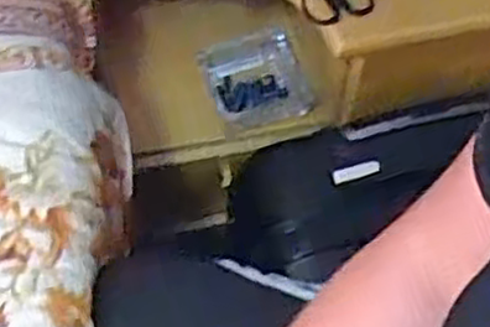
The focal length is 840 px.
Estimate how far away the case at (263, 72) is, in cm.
91.4
